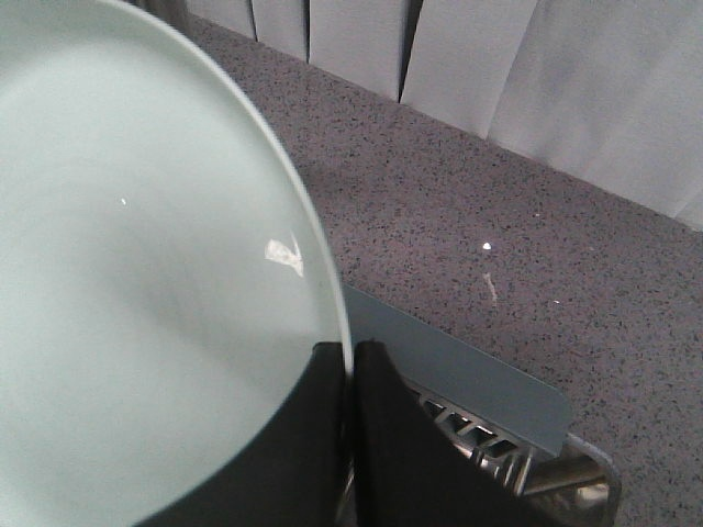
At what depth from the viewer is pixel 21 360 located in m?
0.16

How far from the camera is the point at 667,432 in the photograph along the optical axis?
0.32m

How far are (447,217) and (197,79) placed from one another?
269 mm

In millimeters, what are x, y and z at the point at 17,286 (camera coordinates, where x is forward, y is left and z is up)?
(160, 98, -11)

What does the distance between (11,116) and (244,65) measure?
30.6cm

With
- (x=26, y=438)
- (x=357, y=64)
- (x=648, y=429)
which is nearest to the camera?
(x=26, y=438)

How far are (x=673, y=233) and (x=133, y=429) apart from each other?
0.37 metres

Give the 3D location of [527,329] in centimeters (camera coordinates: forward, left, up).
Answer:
(34.4, -10.9, -5.1)

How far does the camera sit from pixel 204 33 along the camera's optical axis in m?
0.46

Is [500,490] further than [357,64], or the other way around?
[357,64]

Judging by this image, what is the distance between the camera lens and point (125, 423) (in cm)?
15.3

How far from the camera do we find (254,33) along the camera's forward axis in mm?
453

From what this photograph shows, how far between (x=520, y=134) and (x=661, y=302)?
0.15 metres

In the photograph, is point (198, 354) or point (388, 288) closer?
point (198, 354)

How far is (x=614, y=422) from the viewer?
1.051ft

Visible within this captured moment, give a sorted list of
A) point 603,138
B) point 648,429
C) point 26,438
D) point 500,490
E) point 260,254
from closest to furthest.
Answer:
point 500,490 < point 260,254 < point 26,438 < point 648,429 < point 603,138

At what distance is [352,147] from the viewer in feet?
1.33

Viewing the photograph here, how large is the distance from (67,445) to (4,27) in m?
0.12

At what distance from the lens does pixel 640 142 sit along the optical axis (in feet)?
1.16

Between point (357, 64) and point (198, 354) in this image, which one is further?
point (357, 64)

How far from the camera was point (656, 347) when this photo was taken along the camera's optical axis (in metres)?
0.34

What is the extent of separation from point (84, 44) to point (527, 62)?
11.29 inches

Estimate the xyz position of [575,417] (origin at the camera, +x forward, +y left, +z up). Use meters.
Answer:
(0.320, -0.128, -0.098)
